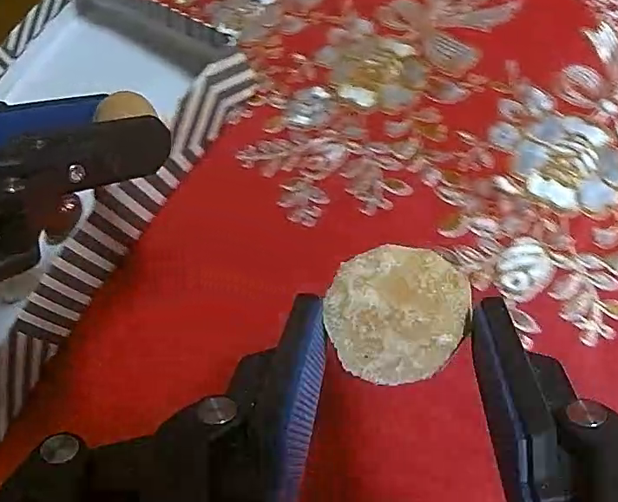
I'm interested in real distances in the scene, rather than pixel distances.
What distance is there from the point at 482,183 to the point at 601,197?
5.1 centimetres

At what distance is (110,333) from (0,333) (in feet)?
0.289

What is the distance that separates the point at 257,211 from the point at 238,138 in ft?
0.150

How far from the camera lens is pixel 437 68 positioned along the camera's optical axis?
0.243 m

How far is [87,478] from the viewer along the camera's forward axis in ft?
0.232

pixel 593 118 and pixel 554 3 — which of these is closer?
pixel 593 118

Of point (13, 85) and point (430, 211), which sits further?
point (13, 85)

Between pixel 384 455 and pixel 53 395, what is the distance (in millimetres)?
171

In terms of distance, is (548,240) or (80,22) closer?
(548,240)

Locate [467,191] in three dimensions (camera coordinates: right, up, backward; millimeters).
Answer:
(66, 24, -215)

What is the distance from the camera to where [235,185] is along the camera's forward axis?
257 mm

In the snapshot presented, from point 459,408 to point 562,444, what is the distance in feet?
0.391

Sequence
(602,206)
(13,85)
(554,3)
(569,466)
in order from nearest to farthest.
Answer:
(569,466) → (602,206) → (554,3) → (13,85)

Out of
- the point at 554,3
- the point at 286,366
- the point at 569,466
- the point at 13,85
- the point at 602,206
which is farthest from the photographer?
the point at 13,85

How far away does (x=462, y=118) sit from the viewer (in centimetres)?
22.8

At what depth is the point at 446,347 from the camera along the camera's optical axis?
0.356 feet

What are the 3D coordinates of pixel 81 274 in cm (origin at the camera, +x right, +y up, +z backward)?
(-11.2, -1.4, -24.5)

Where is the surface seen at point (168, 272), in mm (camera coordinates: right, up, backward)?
(-68, -12, -251)

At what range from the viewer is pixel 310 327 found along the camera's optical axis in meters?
0.109

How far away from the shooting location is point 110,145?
0.146 m

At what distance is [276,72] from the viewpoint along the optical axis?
27.6 centimetres

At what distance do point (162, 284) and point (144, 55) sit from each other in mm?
162

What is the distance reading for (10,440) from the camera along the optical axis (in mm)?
248
